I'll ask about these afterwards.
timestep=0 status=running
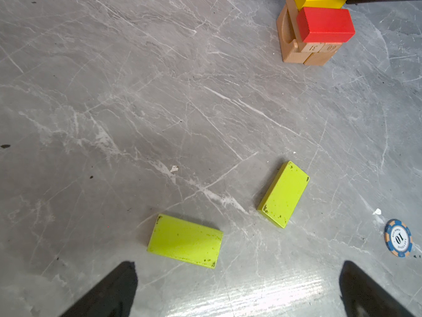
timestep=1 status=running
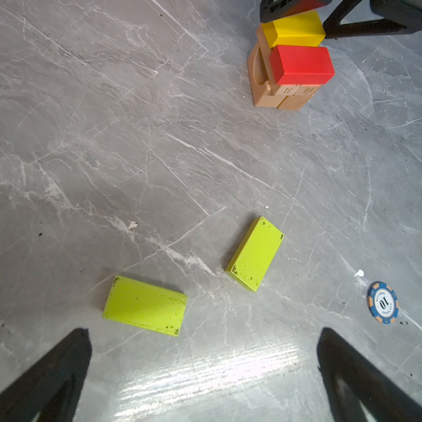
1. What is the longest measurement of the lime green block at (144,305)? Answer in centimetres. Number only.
6.0
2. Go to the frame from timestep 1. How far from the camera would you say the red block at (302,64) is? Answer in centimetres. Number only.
22.5
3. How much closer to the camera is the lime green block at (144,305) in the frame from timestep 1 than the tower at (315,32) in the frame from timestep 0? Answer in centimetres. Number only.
3.4
